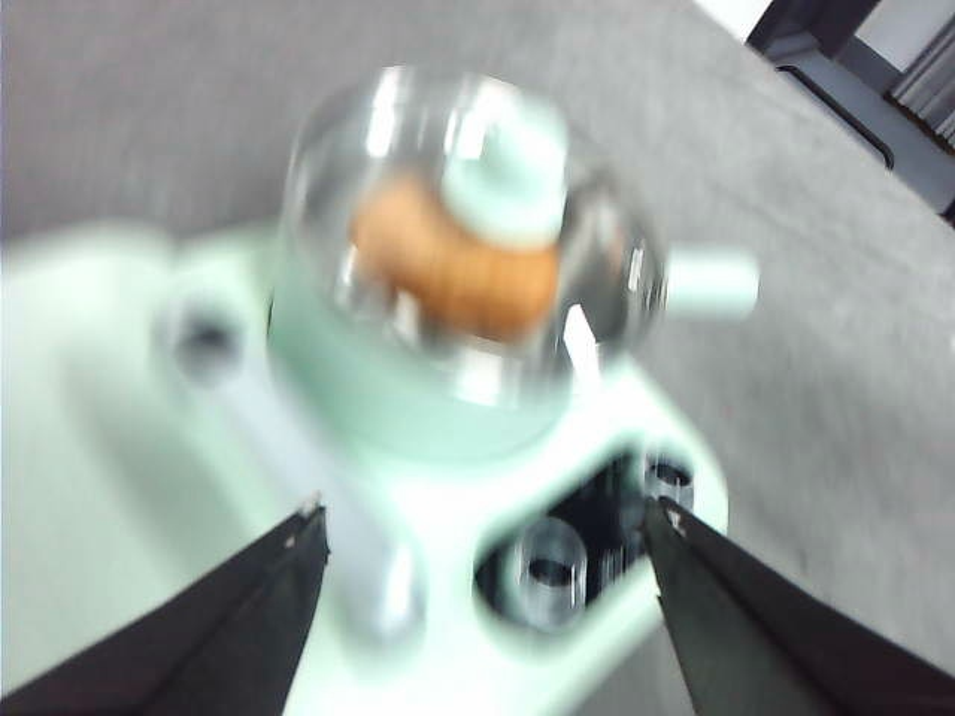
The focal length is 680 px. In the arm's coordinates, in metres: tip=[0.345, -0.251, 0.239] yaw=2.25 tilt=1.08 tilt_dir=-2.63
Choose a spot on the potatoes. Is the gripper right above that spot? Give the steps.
Potatoes: pixel (455, 267)
Where the gripper would land: (376, 695)
Offset right in the picture ~ 0.007 m
Offset up in the picture ~ 0.141 m
Picture right, in the arm's axes = (cos(yaw), sin(yaw)) = (cos(2.25), sin(2.25)) = (-0.628, 0.778)
Picture up, in the arm's axes = (-sin(yaw), cos(yaw)) = (-0.778, -0.628)
Move = offset right * picture right + offset up * picture up = 0.007 * (-0.628, 0.778) + 0.141 * (-0.778, -0.628) = (-0.114, -0.083) m
Target = tip + move = (0.345, -0.251) + (-0.114, -0.083) = (0.231, -0.334) m
Length of the move = sqrt((-0.114)**2 + (-0.083)**2) = 0.141 m
Lined up (within 0.02 m)? 0.141 >= 0.02, so no
